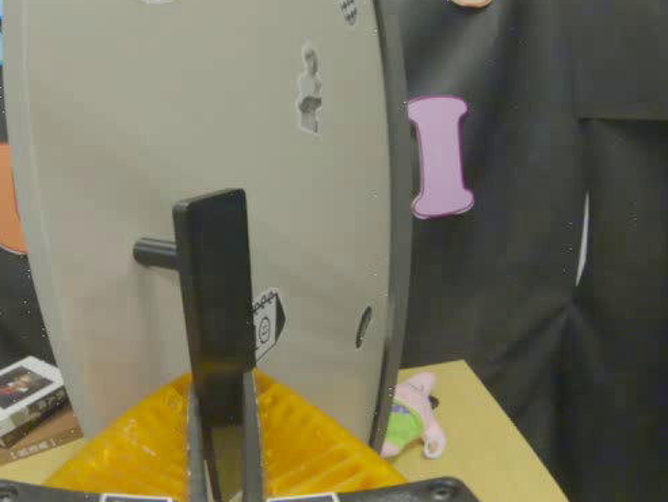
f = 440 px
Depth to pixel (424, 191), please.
97 cm
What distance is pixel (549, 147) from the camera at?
96 cm
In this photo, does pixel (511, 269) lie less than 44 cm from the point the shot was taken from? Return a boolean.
false
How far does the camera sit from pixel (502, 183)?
98 cm
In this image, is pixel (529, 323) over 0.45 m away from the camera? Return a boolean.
true
